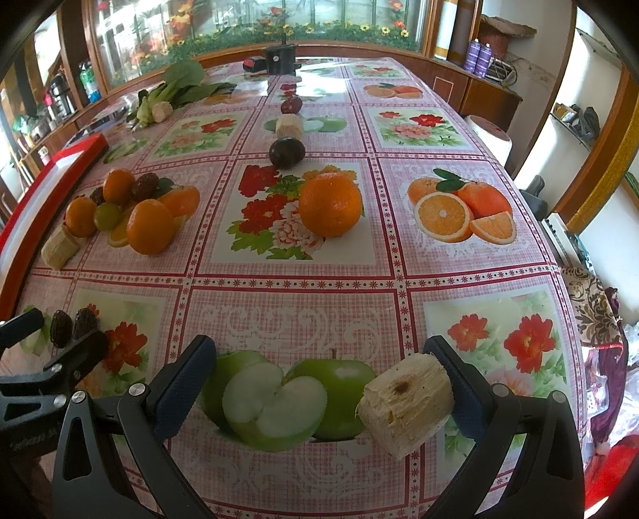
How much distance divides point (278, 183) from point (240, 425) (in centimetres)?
15.8

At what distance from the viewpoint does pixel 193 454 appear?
3.13 inches

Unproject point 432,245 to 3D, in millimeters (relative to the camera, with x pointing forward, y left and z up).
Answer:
(138, -70, 13)

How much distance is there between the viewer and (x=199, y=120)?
24.4cm

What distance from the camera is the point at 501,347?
0.100m

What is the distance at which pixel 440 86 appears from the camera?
90.2cm

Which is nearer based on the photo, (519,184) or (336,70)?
(336,70)

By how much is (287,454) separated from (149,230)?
14.2cm

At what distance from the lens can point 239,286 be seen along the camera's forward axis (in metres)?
0.130

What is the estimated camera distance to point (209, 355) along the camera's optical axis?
0.328ft

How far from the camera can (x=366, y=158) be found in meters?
0.188

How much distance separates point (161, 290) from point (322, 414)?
11.4 cm

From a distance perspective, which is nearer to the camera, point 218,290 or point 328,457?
point 328,457

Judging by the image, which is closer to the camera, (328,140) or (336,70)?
(328,140)

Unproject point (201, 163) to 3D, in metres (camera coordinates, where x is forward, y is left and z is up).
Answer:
(0.191, 0.104, 0.092)

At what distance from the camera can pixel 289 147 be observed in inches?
6.67

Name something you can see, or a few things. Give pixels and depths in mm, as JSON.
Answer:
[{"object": "red fruit", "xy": [290, 105], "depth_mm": 229}, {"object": "orange", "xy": [330, 204], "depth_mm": 126}, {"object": "dark plum", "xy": [286, 152], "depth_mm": 170}, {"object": "white stool", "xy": [489, 134], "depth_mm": 754}, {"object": "pale chunk", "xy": [288, 126], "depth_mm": 184}]

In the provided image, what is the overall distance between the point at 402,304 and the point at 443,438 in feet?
0.243
